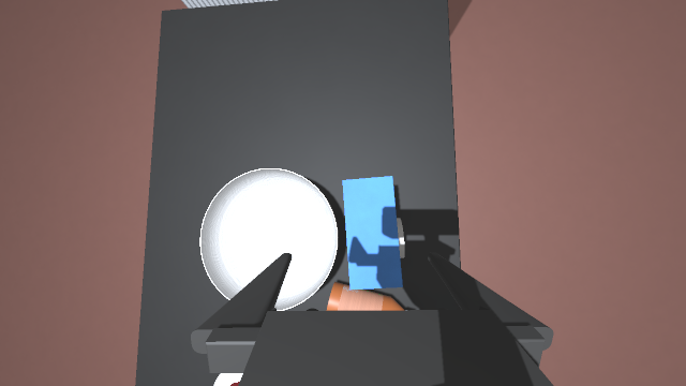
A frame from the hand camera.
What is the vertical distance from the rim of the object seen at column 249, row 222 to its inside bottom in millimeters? 71
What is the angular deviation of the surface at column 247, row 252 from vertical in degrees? 53
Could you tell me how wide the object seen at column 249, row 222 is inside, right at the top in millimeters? 195
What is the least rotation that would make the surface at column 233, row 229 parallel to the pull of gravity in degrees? 43
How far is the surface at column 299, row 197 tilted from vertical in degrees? 51
